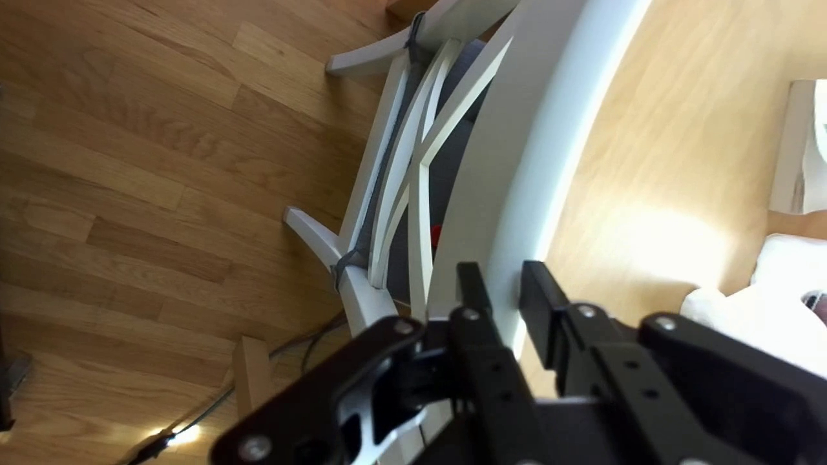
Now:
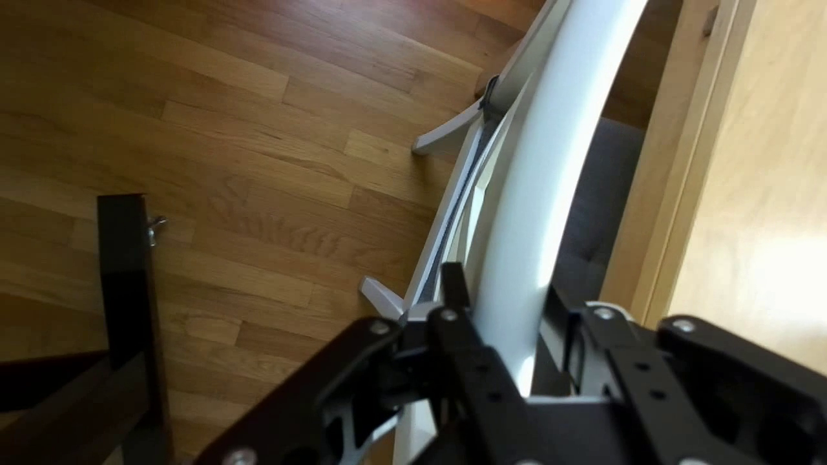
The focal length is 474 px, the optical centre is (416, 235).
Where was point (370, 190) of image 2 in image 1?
[259, 93]
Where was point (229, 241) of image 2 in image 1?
[84, 125]
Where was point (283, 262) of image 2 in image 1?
[150, 158]
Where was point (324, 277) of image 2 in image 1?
[198, 180]
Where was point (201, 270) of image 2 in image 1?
[47, 154]
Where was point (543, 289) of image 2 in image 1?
moved
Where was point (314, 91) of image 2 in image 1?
out of view
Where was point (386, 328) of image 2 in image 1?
on the gripper
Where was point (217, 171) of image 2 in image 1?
[72, 39]
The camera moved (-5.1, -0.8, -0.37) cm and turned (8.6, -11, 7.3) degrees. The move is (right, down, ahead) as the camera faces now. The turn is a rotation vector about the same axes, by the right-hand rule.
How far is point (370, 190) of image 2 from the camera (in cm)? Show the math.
Match in image 1: (259, 93)
Lens distortion: small
Without the rotation = (259, 93) rotated by (-8.6, 11, -7.3) degrees = (347, 186)
Shift in x = 347 − 370 = -23 px
Pixels from centre = 347 − 416 = -69 px
Depth = (focal length × move right − pixels from centre × move ahead) ÷ shift = (474 × (-5.1) − (-69) × (-0.37)) ÷ (-23) = (-2417.4 − 25.53) ÷ (-23) = -2442.93 ÷ (-23) = 106.2 cm
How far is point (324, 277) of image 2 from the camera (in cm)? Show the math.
Match in image 1: (198, 180)
Lens distortion: small
Without the rotation = (198, 180) rotated by (-8.6, 11, -7.3) degrees = (300, 273)
Shift in x = 300 − 324 = -24 px
Pixels from centre = 300 − 416 = -116 px
Depth = (focal length × move right − pixels from centre × move ahead) ÷ shift = (474 × (-5.1) − (-116) × (-0.37)) ÷ (-24) = (-2417.4 − 42.92) ÷ (-24) = -2460.32 ÷ (-24) = 102.5 cm
